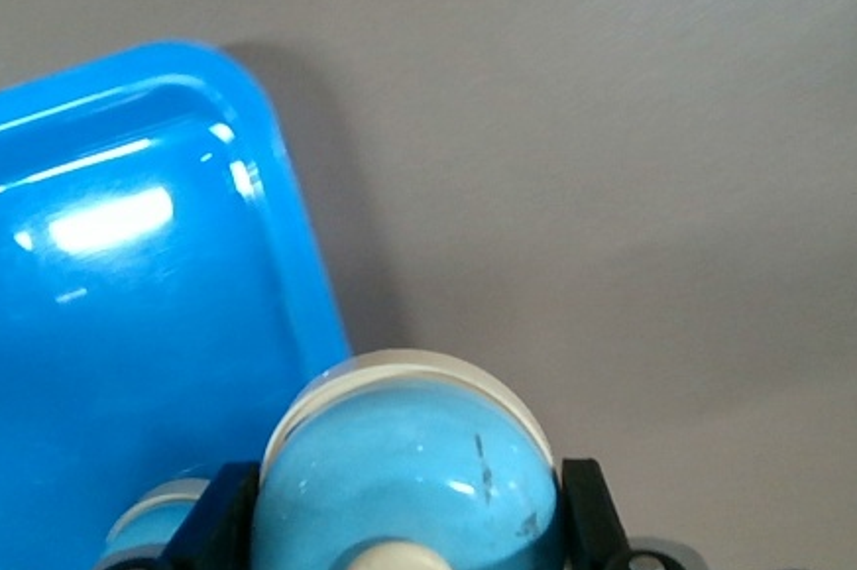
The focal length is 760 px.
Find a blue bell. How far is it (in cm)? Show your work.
Location: (407, 523)
Edge pixels: (254, 516), (561, 516)
Apparent span = 561 − 254 = 307 px
Actual span ≈ 5.4 cm
Distance from the camera = focal length × actual span ÷ apparent span = 760 × 5.4 ÷ 307 = 13.4 cm
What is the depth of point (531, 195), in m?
0.279
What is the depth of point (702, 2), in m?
0.270
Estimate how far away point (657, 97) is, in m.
0.274
